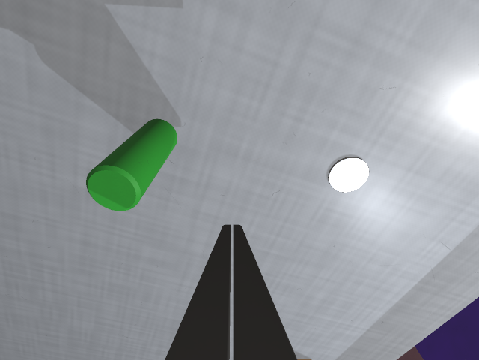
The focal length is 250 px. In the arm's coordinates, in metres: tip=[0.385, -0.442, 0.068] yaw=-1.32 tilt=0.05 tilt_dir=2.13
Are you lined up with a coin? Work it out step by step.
Coin: pixel (348, 174)
Going straight down, the gripper lands at: (235, 177)
Offset right in the picture ≈ 0.073 m
Offset up in the picture ≈ 0.006 m
Picture right, in the arm's axes = (cos(yaw), sin(yaw)) = (cos(-1.32), sin(-1.32)) = (0.248, -0.969)
Picture up, in the arm's axes = (-sin(yaw), cos(yaw)) = (0.969, 0.248)
Move = offset right · picture right + offset up · picture up = 0.073 · (0.248, -0.969) + 0.006 · (0.969, 0.248) = (0.024, -0.069) m
Target = tip + move = (0.385, -0.442) + (0.024, -0.069) = (0.409, -0.511) m
Length of the move = √(0.024² + (-0.069)²) = 0.073 m
Lined up (within 0.02 m)? 0.073 ≥ 0.02, so no
